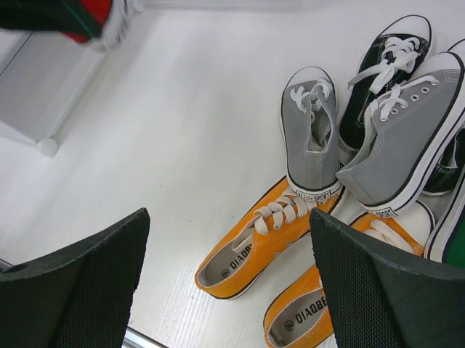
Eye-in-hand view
In top-left-origin pixel coordinates, would checking whether the y of the orange shoe @ (275, 222) exceeds the y of the grey shoe @ (309, 104) return true?
yes
If this photo were rotated 180 degrees, would the grey shoe @ (309, 104) end up right of centre?
no
On which side of the orange shoe @ (275, 222), left or right as the camera sees it, should a brace go so it doesn't tip when the gripper pulls it sideways?
left
